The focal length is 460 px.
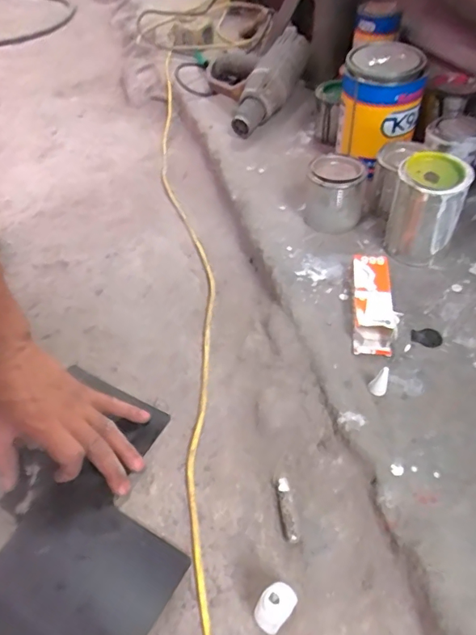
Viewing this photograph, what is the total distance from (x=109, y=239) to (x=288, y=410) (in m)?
0.38

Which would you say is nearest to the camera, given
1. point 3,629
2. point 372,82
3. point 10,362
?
point 3,629

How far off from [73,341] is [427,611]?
0.45m

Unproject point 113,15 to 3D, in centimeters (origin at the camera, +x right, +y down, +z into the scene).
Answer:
(-32.4, -78.6, 123.1)

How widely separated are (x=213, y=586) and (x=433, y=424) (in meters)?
0.23

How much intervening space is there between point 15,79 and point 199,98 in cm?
50.1

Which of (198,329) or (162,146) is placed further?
(162,146)

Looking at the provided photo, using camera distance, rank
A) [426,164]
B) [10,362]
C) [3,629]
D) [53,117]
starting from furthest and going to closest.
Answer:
[53,117]
[426,164]
[10,362]
[3,629]

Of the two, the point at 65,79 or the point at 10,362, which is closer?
the point at 10,362

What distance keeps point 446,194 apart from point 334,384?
0.723 feet

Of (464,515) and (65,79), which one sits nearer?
(464,515)

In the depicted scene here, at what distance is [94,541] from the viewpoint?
0.39m

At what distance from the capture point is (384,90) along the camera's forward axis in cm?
55.0

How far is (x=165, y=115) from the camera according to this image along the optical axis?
88.7 centimetres

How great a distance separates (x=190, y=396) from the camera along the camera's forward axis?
1.605 feet

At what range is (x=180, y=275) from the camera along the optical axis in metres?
0.62

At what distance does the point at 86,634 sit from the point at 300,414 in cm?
25.1

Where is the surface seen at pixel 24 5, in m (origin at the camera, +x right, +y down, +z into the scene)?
(-0.648, -0.947, 1.440)

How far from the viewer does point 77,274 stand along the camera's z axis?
2.063 feet

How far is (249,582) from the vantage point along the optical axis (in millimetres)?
372

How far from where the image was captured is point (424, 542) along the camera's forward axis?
0.34 m

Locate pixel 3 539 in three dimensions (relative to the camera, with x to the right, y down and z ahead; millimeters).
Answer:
(-207, 197, 404)

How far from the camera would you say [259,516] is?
0.41m
